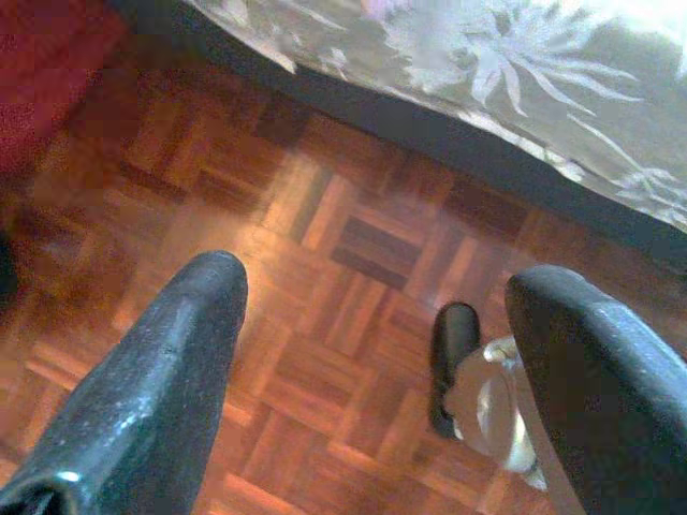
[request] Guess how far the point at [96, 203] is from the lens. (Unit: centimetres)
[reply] 70.9
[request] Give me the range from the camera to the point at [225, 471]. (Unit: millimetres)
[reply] 678
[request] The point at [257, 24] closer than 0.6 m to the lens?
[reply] yes
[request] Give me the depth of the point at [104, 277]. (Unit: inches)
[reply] 27.6
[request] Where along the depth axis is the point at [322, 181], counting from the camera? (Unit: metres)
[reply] 0.689
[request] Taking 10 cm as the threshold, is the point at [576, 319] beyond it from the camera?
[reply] no
